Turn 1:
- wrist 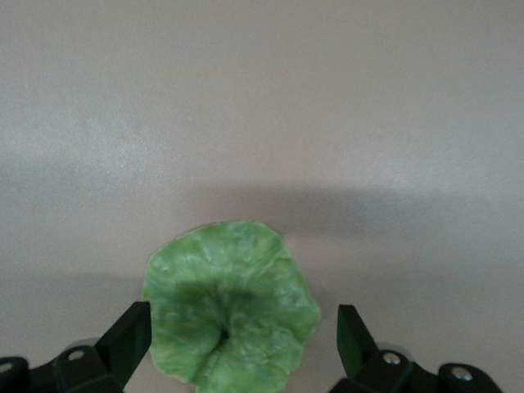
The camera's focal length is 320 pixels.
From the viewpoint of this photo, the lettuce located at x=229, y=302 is 19.8 cm away.
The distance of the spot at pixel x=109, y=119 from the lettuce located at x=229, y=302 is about 13.4 cm.
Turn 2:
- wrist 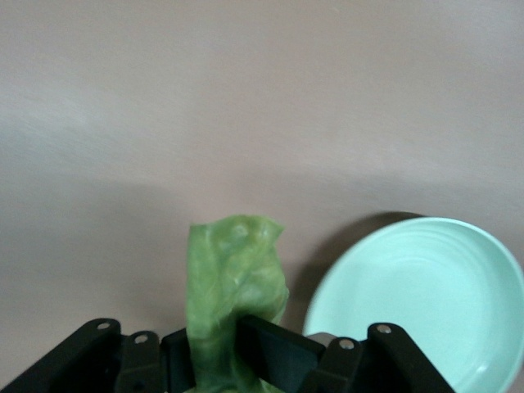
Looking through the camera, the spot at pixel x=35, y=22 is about 22.2 cm away.
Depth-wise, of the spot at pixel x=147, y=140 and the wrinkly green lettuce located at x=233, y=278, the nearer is the wrinkly green lettuce located at x=233, y=278.
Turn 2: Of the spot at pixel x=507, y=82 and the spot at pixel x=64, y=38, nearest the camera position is the spot at pixel x=64, y=38.
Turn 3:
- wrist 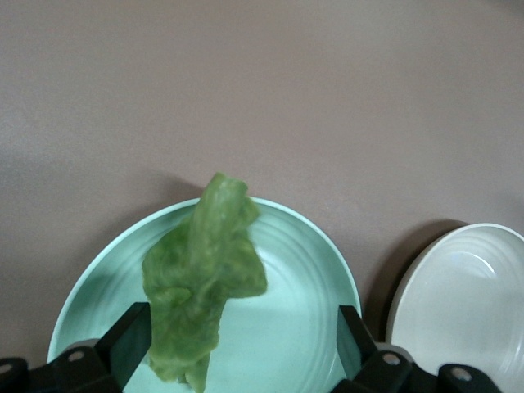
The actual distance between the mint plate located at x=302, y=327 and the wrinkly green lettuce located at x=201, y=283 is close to 10.2 cm.
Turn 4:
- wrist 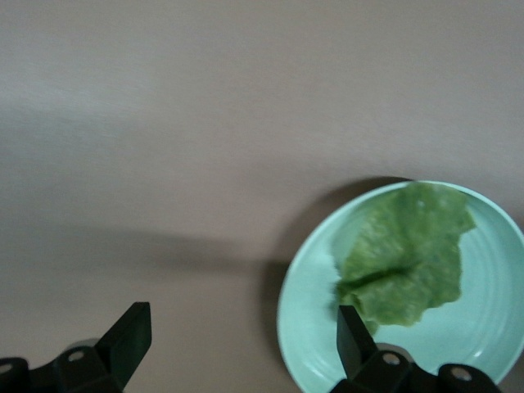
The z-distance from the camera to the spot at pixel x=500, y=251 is 23.6 cm.
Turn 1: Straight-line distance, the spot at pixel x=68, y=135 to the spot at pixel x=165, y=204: 6.9 cm.
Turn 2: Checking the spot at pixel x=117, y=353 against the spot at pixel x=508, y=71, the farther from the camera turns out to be the spot at pixel x=508, y=71.
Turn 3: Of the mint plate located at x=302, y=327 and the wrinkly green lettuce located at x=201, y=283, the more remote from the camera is the mint plate.
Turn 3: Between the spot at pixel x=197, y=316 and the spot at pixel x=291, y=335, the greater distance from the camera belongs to the spot at pixel x=291, y=335.
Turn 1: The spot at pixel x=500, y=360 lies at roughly 23.2 cm from the camera.
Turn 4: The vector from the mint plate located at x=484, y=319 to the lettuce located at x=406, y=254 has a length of 9.8 cm.
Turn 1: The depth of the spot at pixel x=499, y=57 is 21.9 cm.
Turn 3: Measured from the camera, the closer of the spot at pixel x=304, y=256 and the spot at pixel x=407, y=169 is the spot at pixel x=304, y=256.
